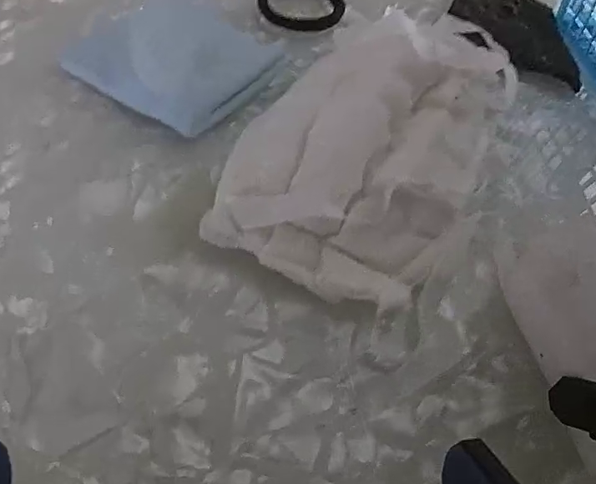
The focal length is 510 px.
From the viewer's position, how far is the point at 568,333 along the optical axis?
0.173 metres

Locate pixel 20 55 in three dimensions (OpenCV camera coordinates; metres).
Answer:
(-0.131, -0.095, 0.212)

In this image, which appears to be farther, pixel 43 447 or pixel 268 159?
pixel 268 159

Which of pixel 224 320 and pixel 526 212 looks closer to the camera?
pixel 224 320

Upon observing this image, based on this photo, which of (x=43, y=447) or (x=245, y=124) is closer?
(x=43, y=447)

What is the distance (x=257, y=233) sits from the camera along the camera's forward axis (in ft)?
0.568

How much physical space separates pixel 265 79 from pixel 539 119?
143 millimetres

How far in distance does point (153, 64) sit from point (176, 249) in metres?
0.094

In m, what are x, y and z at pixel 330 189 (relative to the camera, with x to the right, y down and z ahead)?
(0.011, -0.018, 0.178)

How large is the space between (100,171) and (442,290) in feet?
0.450

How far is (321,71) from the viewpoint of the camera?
0.673 ft

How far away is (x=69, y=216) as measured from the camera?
17.5 cm

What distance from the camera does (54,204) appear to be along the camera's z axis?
177 mm

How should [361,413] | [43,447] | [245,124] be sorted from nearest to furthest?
[43,447] → [361,413] → [245,124]

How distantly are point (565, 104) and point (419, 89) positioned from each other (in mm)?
114

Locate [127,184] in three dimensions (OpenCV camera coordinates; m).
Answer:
(-0.064, -0.023, 0.185)

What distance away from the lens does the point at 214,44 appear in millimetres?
224

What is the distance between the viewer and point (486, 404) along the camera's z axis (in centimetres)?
16.8

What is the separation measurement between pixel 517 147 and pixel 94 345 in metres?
0.203

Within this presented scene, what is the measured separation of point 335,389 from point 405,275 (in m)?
0.048

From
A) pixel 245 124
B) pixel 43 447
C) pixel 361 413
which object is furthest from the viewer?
pixel 245 124

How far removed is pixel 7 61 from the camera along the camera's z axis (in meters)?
0.209

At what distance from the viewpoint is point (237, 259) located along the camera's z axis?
7.00 inches
